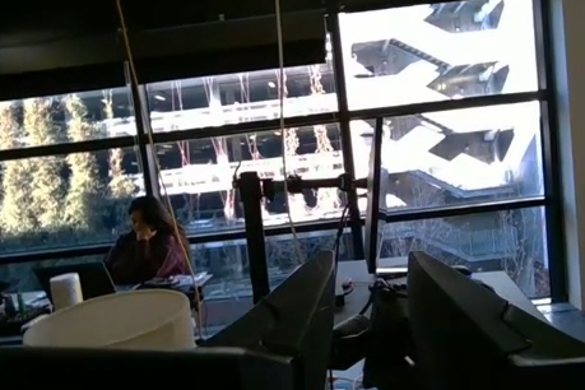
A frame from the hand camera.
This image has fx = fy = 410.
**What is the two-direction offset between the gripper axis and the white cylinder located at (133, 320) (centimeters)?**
23.4 centimeters to the left, 23.2 centimeters down.

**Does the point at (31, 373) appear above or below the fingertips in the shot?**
Below.

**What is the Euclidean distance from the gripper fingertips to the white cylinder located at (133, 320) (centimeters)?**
43.7 centimeters.

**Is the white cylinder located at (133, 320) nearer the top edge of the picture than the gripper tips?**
No.

